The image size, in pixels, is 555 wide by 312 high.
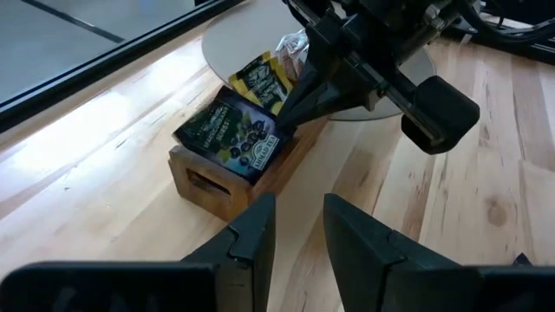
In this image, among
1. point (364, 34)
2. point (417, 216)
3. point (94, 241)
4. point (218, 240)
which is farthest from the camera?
point (417, 216)

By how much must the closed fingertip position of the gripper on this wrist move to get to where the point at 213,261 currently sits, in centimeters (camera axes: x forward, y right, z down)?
(-5.2, -2.4, 0.2)

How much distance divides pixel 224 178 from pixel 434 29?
183 millimetres

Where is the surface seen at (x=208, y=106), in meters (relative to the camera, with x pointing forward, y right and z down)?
(0.228, -0.058, -0.042)

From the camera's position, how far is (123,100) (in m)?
0.34

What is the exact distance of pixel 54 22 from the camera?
205.4 cm

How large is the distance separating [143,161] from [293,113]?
16.1 centimetres

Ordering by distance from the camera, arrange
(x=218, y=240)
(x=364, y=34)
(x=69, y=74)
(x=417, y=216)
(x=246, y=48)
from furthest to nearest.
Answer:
(x=246, y=48) → (x=69, y=74) → (x=417, y=216) → (x=364, y=34) → (x=218, y=240)

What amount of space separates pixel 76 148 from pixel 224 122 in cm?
17.1

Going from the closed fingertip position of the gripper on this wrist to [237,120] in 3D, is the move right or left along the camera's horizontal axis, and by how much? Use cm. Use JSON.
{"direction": "left", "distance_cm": 4.5}

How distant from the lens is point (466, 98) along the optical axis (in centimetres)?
17.2

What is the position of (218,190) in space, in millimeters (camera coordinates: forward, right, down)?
(222, -49, 25)

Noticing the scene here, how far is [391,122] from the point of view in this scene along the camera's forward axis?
353mm

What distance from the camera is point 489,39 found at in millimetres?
511

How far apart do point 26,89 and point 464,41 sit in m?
0.67

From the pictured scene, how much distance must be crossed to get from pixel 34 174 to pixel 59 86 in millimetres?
118

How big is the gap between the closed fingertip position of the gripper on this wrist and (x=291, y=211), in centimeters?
15.1

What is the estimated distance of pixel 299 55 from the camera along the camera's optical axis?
0.30 m

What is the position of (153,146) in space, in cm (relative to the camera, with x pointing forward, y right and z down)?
(29.4, -13.3, -1.3)

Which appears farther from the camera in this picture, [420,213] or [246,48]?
[246,48]

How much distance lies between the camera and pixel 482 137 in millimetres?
349

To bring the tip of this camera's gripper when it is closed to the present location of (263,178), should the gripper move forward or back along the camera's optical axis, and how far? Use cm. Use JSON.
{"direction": "forward", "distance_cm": 11.0}

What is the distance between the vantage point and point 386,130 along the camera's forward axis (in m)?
0.34

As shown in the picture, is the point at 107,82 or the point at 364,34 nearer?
the point at 364,34

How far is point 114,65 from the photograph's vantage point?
0.37 metres

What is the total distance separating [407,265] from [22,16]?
2997 millimetres

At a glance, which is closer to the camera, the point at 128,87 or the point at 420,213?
the point at 420,213
